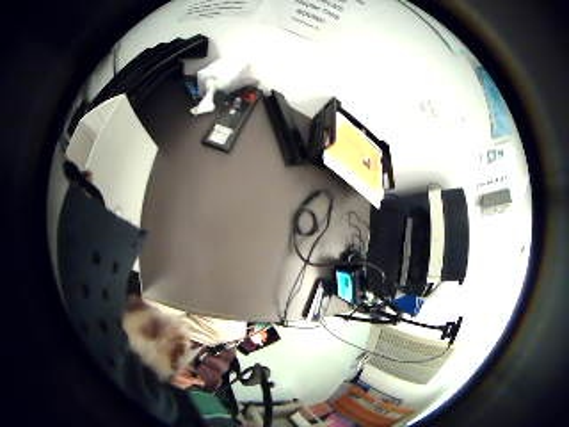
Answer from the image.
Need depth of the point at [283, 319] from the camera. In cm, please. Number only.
33.4

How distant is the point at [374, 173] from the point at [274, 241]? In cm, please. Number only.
44.3

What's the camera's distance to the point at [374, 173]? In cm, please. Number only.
45.9

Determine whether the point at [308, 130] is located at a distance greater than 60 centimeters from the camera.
No.

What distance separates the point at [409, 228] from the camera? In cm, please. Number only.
62.8

